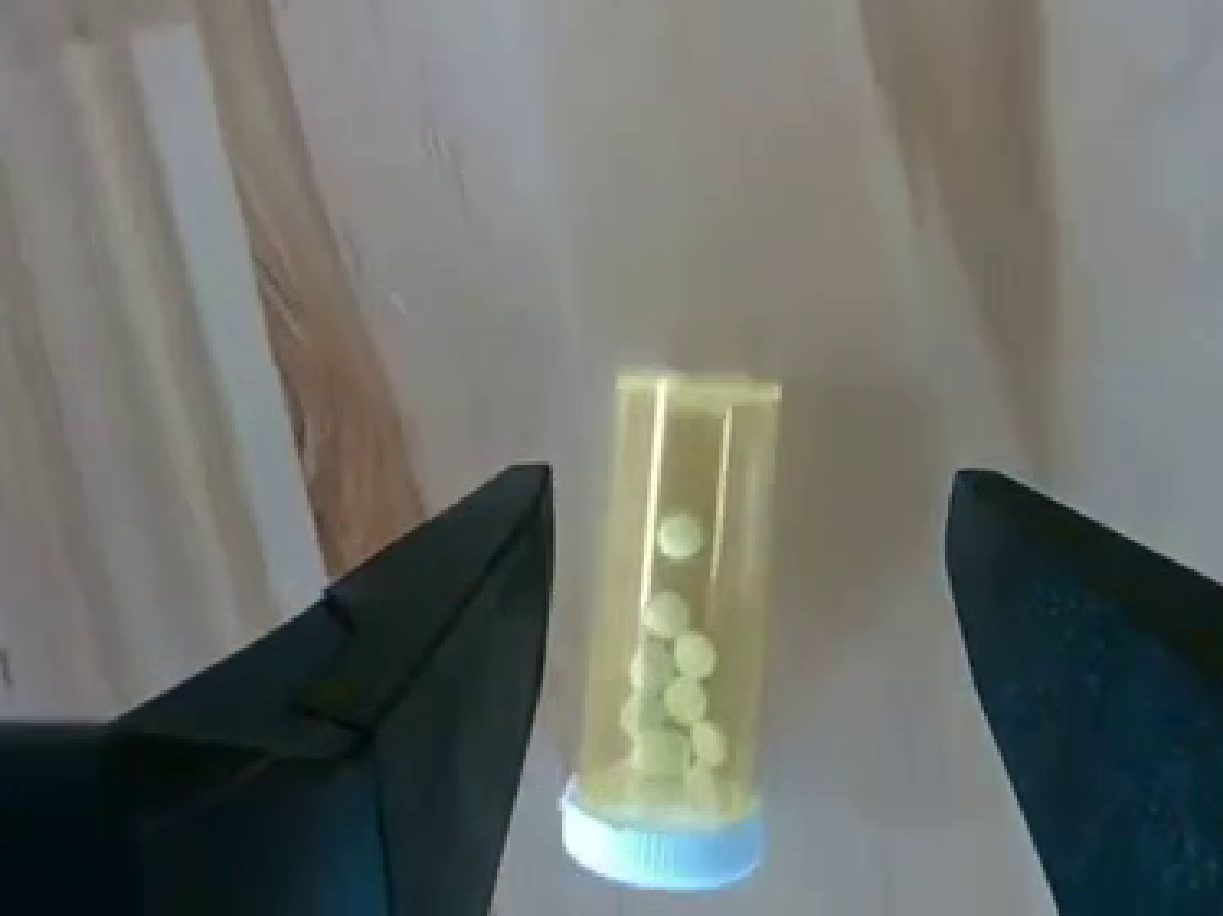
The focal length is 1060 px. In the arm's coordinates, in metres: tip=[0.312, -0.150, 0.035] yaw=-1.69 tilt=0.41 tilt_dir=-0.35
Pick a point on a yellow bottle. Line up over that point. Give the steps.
Yellow bottle: at (691, 623)
Going straight down, the gripper lands at: (722, 487)
Gap right in the picture ≈ -0.005 m
Gap up in the picture ≈ -0.018 m
Picture right, in the arm's axes = (cos(yaw), sin(yaw)) = (cos(-1.69), sin(-1.69)) = (-0.119, -0.993)
Picture up, in the arm's axes = (-sin(yaw), cos(yaw)) = (0.993, -0.119)
Move = gap right × picture right + gap up × picture up = -0.005 × (-0.119, -0.993) + (-0.018) × (0.993, -0.119) = (-0.017, 0.007) m
New position = tip + move = (0.312, -0.150) + (-0.017, 0.007) = (0.295, -0.143) m
Distance to move = √((-0.017)² + 0.007²) = 0.018 m
Already lined up (within 0.02 m)? 0.018 < 0.02, so yes
